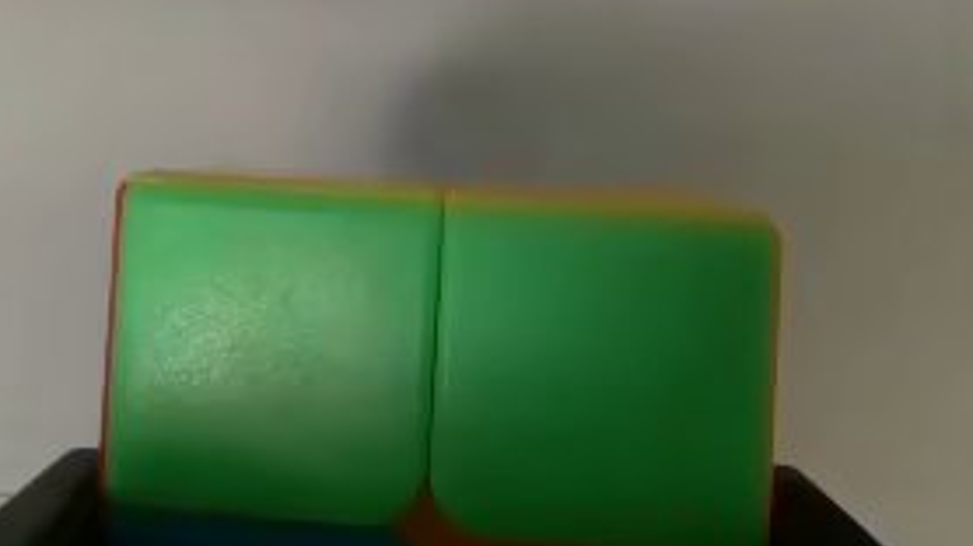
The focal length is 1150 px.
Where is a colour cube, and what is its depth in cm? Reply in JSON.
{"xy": [446, 376], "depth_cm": 8.4}
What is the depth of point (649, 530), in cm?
8.2
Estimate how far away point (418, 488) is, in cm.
8.3
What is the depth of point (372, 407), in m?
0.084
